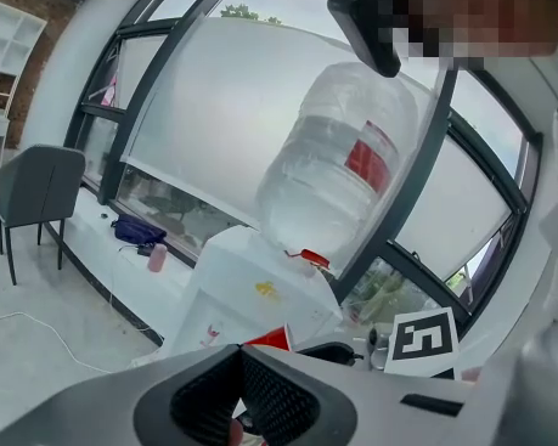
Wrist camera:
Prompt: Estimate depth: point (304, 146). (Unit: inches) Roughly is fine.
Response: 13

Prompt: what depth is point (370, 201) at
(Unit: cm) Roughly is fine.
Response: 35

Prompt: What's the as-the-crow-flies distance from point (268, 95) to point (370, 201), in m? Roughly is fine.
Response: 0.94

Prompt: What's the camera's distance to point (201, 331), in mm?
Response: 356

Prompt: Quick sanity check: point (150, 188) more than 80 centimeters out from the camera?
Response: yep

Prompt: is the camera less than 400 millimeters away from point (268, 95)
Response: nope

